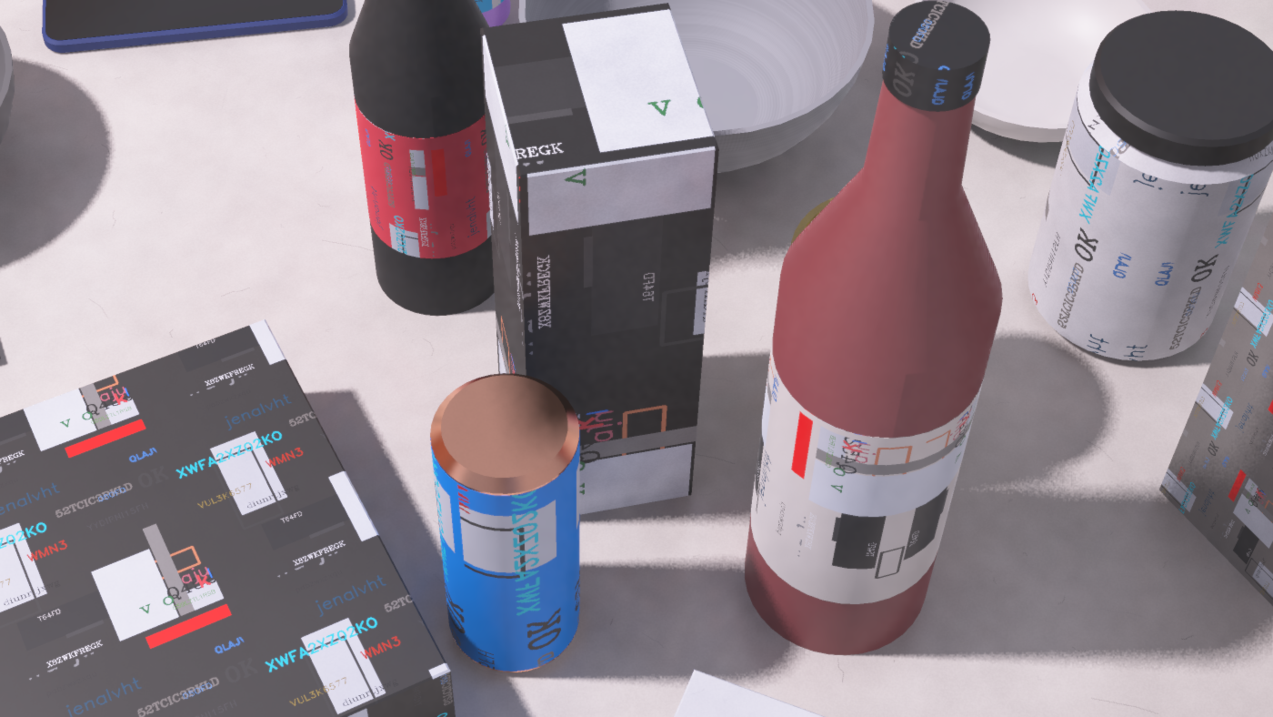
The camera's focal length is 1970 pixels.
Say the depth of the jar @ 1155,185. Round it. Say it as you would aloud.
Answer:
Eighty centimetres
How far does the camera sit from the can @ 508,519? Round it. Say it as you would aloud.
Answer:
Seventy centimetres
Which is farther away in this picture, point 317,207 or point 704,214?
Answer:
Point 317,207
